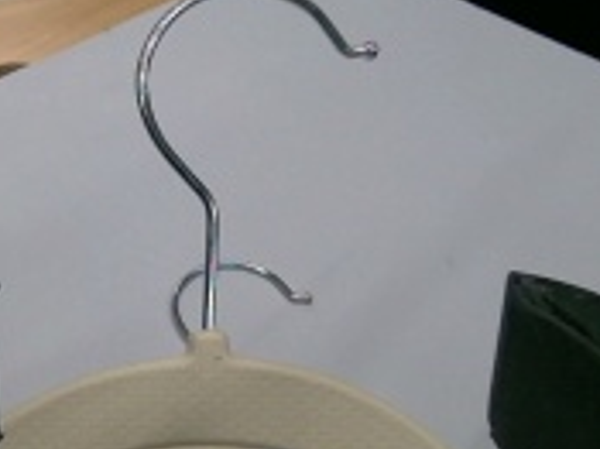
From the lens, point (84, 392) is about 0.14 meters away.
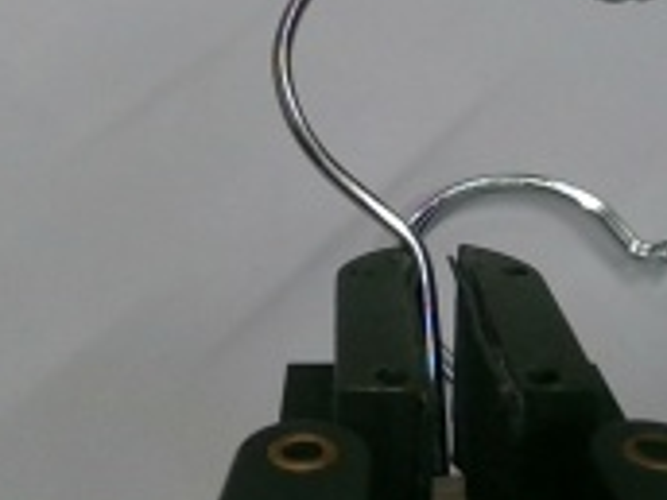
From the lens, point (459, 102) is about 0.18 meters away.
